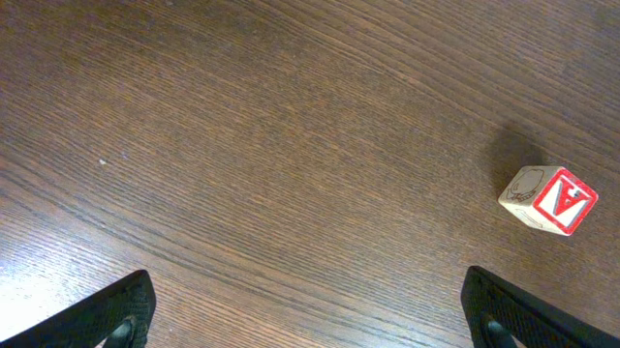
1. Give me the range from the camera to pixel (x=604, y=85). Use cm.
21.0 centimeters.
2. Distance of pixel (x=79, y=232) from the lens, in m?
Somewhere near 0.195 meters.
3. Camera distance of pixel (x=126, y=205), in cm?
It's 19.6 centimeters away.
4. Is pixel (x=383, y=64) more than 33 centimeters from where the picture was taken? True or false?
False
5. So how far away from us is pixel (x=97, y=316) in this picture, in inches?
The depth is 2.8 inches.
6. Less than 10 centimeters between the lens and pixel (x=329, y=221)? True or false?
False
